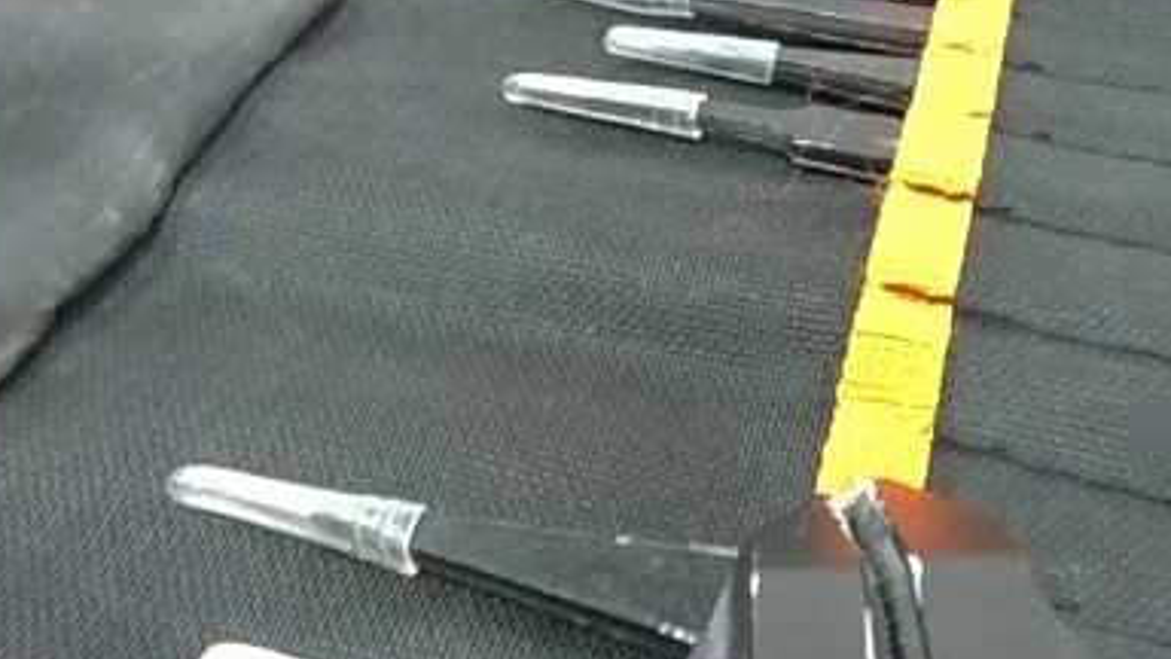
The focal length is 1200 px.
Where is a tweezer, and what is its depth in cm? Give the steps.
Pixel: (830, 138)
Edge pixels: (504, 85), (892, 150)
Size in pixels = sqrt((892 - 504)^2 + (150 - 85)^2) = 393 px
Actual size: about 5.1 cm
Depth = focal length * actual size / size in pixels = 1200 * 5.1 / 393 = 15.6 cm
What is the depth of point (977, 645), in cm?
7.3
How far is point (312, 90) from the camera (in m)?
0.15
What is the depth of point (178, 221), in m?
0.14
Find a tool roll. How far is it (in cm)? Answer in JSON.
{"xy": [150, 169], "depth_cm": 13.7}
